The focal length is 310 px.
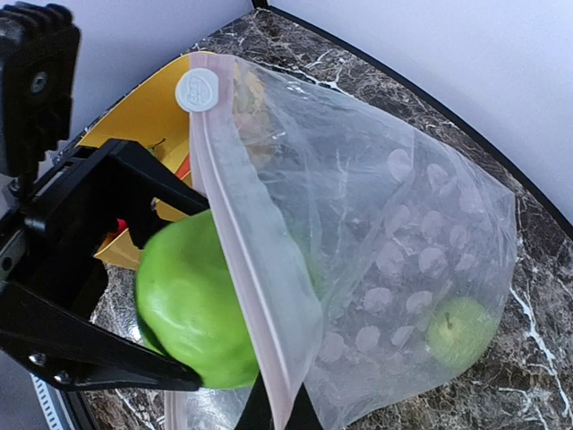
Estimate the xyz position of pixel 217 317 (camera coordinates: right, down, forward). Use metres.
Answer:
(-0.019, 0.031, 0.089)

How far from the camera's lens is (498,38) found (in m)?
0.264

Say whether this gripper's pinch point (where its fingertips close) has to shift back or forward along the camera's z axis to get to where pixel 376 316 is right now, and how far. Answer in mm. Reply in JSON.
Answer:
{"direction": "forward", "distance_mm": 209}

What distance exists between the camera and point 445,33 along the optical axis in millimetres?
331

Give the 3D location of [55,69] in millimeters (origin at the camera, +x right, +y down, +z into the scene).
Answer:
(-76, -50, 78)

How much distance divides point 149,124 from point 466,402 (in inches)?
23.07

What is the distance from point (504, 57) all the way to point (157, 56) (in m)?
0.675

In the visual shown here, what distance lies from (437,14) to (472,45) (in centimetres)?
6.4

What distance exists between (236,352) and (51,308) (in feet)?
0.211

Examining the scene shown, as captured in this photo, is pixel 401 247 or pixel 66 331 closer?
pixel 66 331

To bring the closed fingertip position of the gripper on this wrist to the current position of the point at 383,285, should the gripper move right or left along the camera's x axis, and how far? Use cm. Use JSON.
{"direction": "right", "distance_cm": 11.6}

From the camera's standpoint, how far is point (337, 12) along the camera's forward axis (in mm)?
490

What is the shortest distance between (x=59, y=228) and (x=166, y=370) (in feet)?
0.246

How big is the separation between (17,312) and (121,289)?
375 millimetres

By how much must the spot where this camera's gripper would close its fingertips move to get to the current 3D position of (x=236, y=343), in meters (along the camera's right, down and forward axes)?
(-0.013, -0.012, -0.003)

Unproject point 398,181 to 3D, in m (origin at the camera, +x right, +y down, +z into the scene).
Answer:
(0.155, -0.044, 0.373)

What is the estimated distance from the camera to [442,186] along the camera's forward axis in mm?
359

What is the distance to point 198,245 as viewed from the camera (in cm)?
10.3

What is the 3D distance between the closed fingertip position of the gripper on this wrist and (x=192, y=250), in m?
0.050

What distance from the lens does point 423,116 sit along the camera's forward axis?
41.3 centimetres

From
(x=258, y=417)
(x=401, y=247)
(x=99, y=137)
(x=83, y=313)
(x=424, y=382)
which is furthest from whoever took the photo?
(x=99, y=137)

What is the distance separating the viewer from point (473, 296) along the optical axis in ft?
0.980

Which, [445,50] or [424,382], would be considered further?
[445,50]

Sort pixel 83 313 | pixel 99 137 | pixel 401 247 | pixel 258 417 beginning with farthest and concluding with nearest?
1. pixel 99 137
2. pixel 401 247
3. pixel 83 313
4. pixel 258 417

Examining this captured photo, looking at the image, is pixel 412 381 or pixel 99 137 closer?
pixel 412 381

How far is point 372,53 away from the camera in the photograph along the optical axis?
49.2 cm

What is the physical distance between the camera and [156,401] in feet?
1.085
